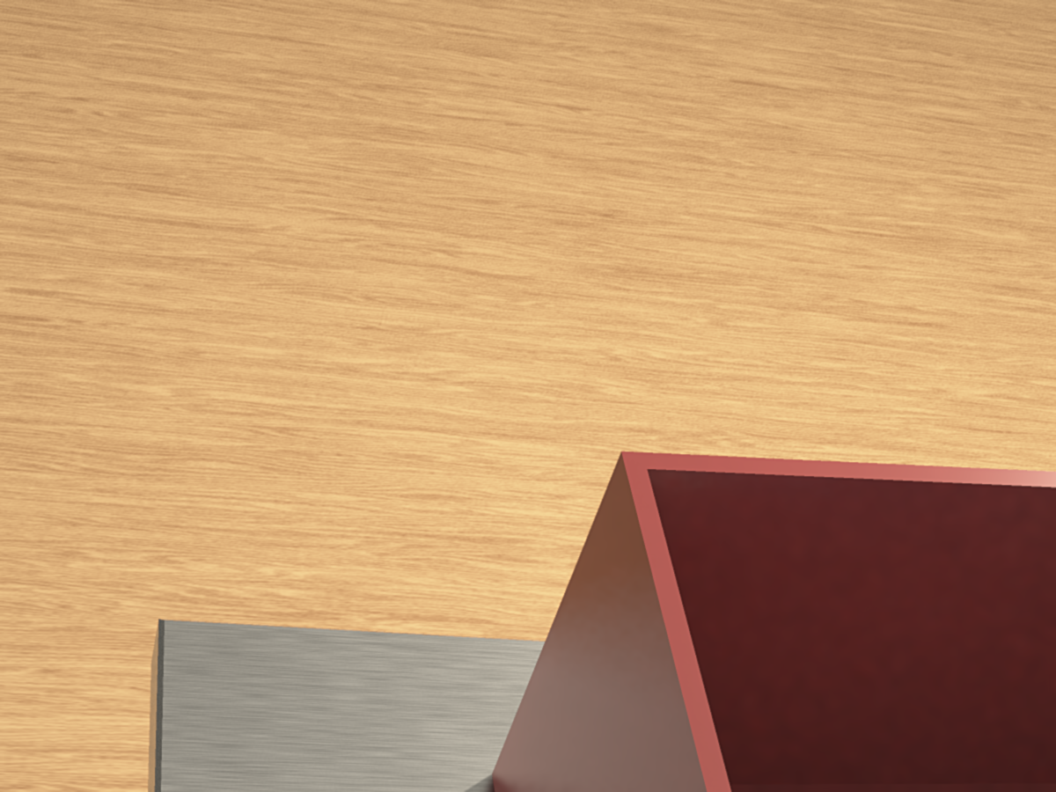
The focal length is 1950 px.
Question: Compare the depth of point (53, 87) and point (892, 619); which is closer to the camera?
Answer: Point (892, 619)

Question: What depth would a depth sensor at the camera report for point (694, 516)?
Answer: 0.59 meters

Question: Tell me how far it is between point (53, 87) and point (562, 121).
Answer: 0.65 meters

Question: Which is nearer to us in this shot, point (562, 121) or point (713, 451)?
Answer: Point (713, 451)

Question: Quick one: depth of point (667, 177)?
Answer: 2.52 meters

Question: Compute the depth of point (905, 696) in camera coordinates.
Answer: 0.68 meters

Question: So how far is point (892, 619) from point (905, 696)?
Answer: 0.05 meters

